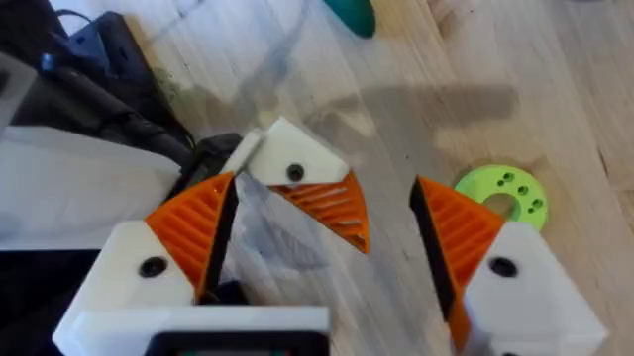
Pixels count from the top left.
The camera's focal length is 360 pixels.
Report the depth value at the point at (x=448, y=109).
a. 11.2 cm
b. 36.2 cm
c. 65.2 cm
d. 20.1 cm

b

Report the depth value at the point at (x=391, y=109).
a. 174.0 cm
b. 17.1 cm
c. 80.3 cm
d. 37.1 cm

d

Report the depth value at the point at (x=328, y=171).
a. 39.7 cm
b. 21.1 cm

b

Report the depth value at the point at (x=318, y=57).
a. 74.7 cm
b. 37.2 cm
c. 301.7 cm
d. 150.2 cm

b

